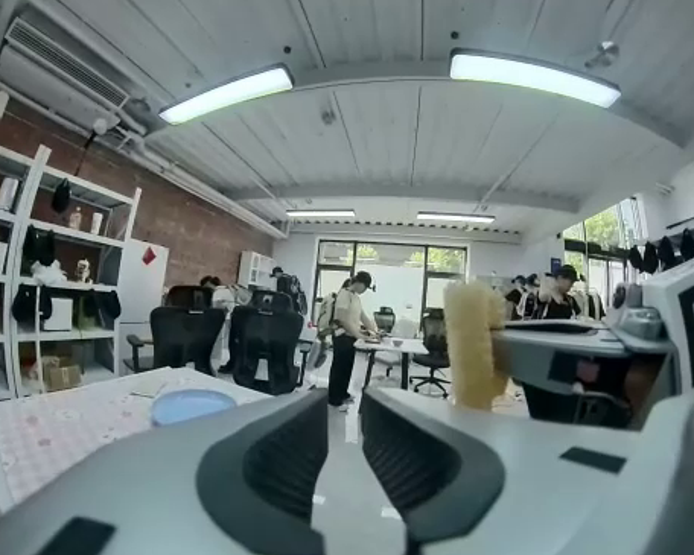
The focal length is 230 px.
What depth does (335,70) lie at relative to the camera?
131.4 centimetres

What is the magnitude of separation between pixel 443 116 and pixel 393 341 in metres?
2.218

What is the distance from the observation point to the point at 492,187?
8.189ft

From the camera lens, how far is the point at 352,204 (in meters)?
3.890

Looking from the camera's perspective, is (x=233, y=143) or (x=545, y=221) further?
(x=545, y=221)

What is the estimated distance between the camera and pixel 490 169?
2.384 metres

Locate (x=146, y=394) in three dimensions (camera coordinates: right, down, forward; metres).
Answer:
(-0.618, 0.368, 0.529)

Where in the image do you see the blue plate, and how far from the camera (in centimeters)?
[191, 406], 54.8 centimeters

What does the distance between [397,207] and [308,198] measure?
60.80 inches

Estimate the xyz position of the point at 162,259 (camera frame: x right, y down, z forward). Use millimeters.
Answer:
(-1963, -195, 2045)

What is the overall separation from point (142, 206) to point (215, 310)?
6.977ft

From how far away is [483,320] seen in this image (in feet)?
0.441

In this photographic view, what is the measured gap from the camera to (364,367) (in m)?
3.375

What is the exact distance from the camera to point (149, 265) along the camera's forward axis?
1.910 m

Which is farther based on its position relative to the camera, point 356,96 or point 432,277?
point 432,277

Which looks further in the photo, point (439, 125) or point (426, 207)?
point (426, 207)

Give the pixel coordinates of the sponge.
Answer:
[475,345]

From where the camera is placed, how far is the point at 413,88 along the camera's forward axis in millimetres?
1492

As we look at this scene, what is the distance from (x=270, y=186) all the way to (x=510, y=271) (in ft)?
15.186
